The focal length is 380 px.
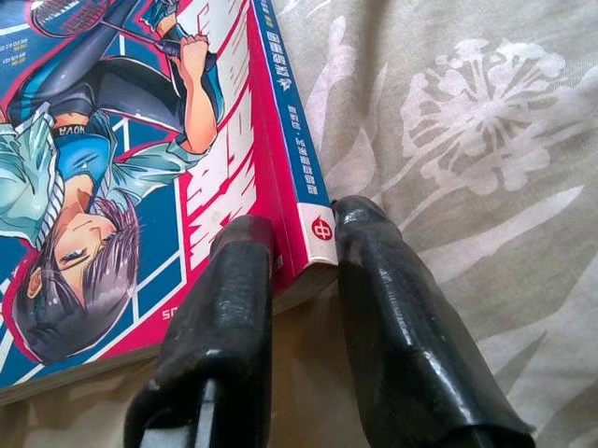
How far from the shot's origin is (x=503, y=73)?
0.122m

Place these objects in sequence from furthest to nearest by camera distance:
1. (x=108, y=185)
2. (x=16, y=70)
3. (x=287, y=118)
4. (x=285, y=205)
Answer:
(x=16, y=70) → (x=108, y=185) → (x=287, y=118) → (x=285, y=205)

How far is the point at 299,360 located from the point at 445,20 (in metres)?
0.132

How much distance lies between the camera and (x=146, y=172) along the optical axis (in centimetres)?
14.1

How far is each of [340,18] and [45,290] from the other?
15.1cm

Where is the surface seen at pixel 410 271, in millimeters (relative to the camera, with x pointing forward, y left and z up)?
(68, -21, -9)

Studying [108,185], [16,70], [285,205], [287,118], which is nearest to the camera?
[285,205]

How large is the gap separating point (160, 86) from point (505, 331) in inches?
6.02

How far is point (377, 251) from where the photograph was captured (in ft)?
0.238

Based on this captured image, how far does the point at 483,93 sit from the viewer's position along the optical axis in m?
0.120

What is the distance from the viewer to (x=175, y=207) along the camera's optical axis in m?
0.132

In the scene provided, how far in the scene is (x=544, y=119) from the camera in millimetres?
111

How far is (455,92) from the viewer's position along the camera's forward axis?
4.84 inches

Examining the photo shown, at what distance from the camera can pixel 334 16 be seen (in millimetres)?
151

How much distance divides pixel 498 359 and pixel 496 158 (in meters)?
0.057

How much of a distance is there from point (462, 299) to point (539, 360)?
22 millimetres

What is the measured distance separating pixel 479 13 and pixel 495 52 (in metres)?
0.021

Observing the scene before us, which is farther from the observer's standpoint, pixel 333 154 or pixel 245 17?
pixel 245 17

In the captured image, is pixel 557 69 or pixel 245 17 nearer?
pixel 557 69

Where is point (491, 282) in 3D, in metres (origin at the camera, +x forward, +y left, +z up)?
(0.097, -0.052, -0.016)

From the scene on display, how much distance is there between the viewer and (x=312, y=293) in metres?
0.101

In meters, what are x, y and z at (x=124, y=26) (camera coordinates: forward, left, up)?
(0.176, 0.081, 0.093)
